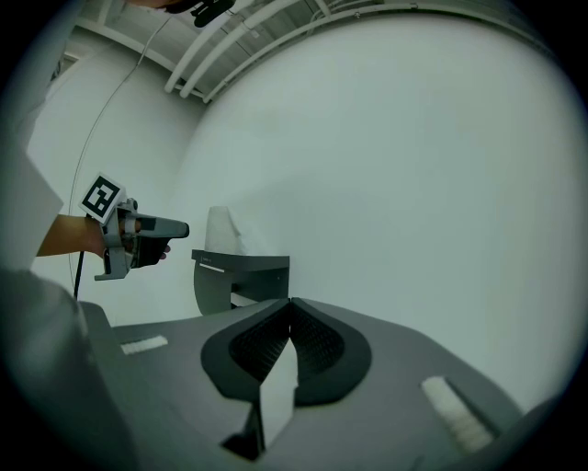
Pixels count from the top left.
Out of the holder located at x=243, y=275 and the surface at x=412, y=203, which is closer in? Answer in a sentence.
The surface at x=412, y=203 is nearer.

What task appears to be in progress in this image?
A gripper appears to be handling a thin white piece of material held at its jaws.

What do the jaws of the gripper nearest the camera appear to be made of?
Dark plastic or rubber

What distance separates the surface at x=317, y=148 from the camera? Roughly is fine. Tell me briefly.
Close to 11 inches.

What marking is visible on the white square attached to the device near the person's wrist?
The white square bears a black-and-white fiducial marker pattern.

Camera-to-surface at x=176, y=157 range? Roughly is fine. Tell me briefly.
Estimated at 41 inches.

